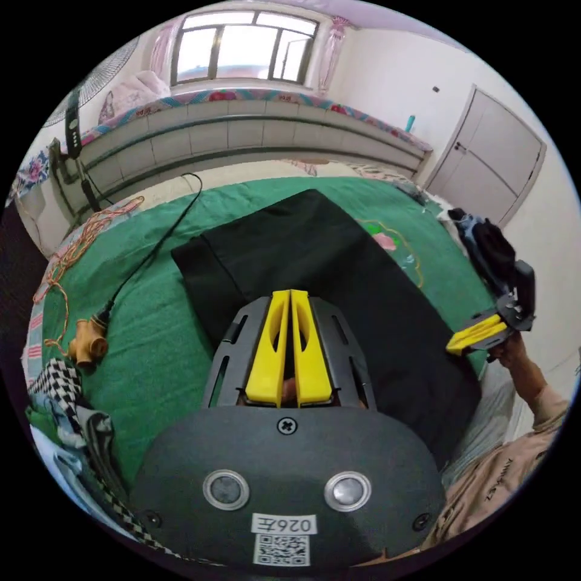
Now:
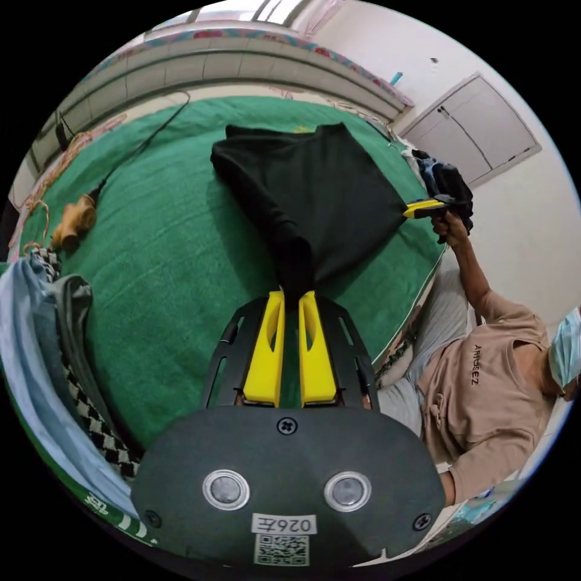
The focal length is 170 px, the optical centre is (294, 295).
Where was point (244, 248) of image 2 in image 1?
hidden
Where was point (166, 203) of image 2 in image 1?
[171, 361]
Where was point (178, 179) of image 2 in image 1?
[182, 326]
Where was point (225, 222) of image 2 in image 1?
hidden
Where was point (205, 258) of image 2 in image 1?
hidden
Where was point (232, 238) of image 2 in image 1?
hidden
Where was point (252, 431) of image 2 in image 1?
on the gripper
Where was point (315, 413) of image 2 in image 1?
on the gripper
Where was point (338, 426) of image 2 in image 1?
on the gripper
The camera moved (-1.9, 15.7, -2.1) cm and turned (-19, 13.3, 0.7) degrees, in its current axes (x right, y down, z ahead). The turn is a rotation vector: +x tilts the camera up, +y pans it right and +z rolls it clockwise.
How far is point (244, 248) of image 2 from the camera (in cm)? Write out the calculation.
Match in image 1: hidden, so can't triangulate
Depth ≈ 20.3 cm
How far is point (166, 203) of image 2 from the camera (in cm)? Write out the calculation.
Match in image 1: (171, 361)
Lens distortion: too large to triangulate
Depth ≈ 17.3 cm
